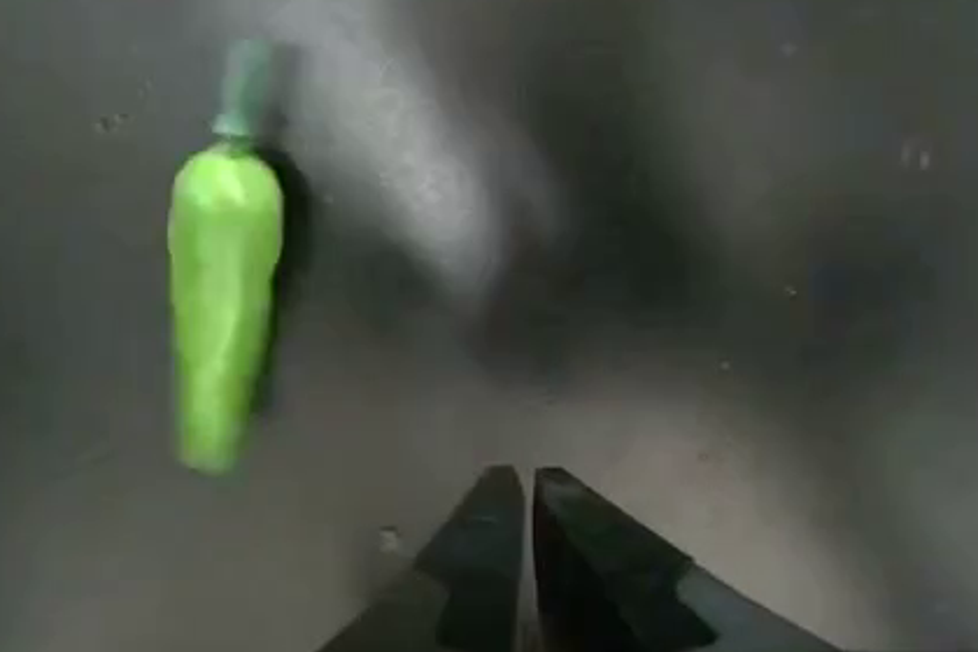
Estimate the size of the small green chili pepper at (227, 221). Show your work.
Actual size ≈ 6.9 cm
Edges: (227, 59), (227, 471)
Size in the image = 471 − 59 = 412 px
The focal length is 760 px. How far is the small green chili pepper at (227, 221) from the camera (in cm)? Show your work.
Distance = focal length × actual size / size in the image = 760 × 6.9 / 412 = 12.7 cm
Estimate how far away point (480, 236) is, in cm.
12.4
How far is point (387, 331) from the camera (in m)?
0.13
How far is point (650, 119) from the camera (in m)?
0.12
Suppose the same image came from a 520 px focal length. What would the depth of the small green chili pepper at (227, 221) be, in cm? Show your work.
Distance = focal length × actual size / size in the image = 520 × 6.9 / 412 = 8.7 cm
